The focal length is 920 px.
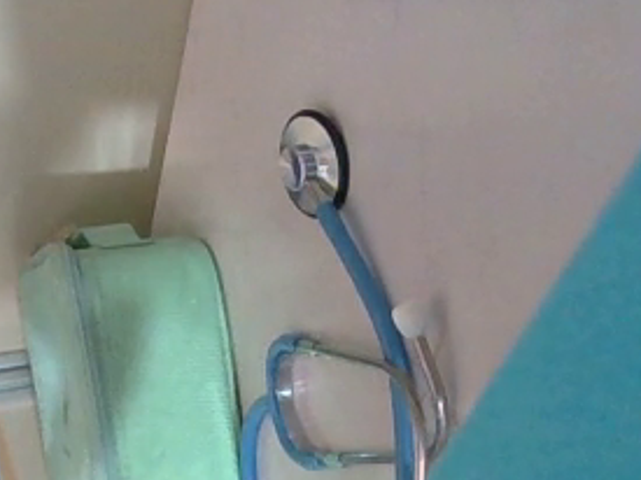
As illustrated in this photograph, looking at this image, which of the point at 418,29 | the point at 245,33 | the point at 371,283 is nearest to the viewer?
the point at 418,29

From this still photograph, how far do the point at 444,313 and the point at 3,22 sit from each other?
0.364 m

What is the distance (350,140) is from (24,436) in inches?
22.25

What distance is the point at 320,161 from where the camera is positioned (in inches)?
15.40

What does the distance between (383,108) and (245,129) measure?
15.1 centimetres

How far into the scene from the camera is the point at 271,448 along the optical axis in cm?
50.8

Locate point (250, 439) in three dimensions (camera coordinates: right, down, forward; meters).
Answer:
(-0.041, 0.116, 0.526)

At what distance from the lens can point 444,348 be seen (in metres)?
0.328

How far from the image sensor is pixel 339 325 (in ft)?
1.331

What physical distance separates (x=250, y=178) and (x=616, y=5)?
0.910 ft

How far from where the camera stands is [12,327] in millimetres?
810

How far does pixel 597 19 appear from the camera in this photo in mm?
242

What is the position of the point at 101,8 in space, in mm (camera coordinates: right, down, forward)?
(-132, -139, 576)

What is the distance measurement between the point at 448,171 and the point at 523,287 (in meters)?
0.053

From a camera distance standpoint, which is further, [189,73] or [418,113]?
[189,73]

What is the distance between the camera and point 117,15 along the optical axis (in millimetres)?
584

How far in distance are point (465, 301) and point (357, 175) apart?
3.41 inches

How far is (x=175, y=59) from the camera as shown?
626 mm

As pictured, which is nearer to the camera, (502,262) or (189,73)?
(502,262)

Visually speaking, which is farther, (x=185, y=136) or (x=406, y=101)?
(x=185, y=136)

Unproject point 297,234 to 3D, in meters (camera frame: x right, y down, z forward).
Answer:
(-0.011, -0.002, 0.440)

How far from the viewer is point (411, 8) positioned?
0.326 metres

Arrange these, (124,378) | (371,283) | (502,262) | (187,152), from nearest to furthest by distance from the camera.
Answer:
(502,262), (371,283), (124,378), (187,152)
